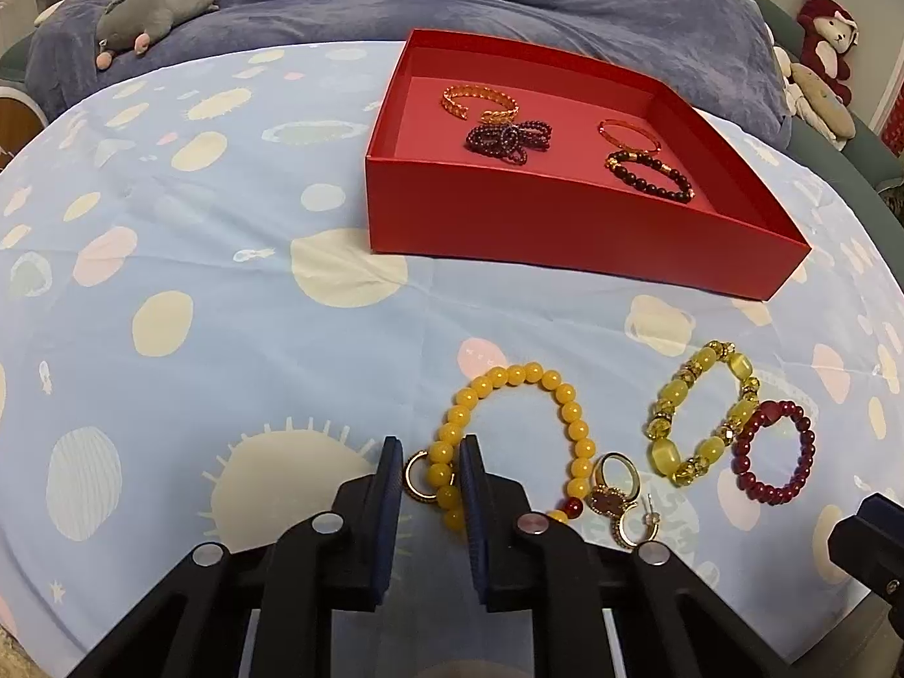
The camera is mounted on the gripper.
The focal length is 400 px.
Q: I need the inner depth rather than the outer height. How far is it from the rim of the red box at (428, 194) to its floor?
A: 4.8 cm
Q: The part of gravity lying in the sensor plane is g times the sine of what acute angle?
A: 34°
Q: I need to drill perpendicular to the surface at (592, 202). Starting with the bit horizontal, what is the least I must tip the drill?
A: 1°
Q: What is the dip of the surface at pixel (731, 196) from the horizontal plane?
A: 90°
